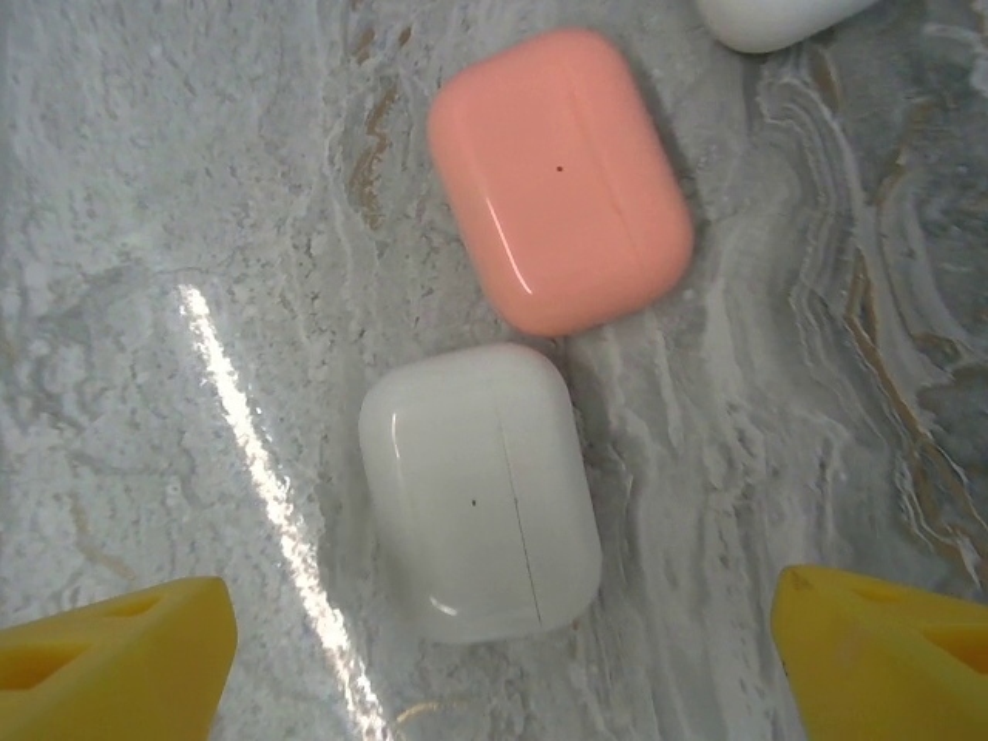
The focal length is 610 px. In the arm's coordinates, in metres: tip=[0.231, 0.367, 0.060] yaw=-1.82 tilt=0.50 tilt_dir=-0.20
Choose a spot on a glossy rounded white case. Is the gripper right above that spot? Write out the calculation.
Glossy rounded white case: pixel (477, 490)
Where the gripper would land: (505, 561)
Error right in the image ≈ -0.005 m
Error up in the image ≈ 0.014 m
Image right, in the arm's axes = (cos(yaw), sin(yaw)) = (cos(-1.82), sin(-1.82)) = (-0.247, -0.969)
Image up, in the arm's axes = (-sin(yaw), cos(yaw)) = (0.969, -0.247)
Move = error right × image right + error up × image up = -0.005 × (-0.247, -0.969) + 0.014 × (0.969, -0.247) = (0.015, 0.001) m
Goal = tip + move = (0.231, 0.367) + (0.015, 0.001) = (0.246, 0.368) m
Length of the move = √(0.015² + 0.001²) = 0.015 m
Lined up (within 0.02 m)? 0.015 < 0.02, so yes
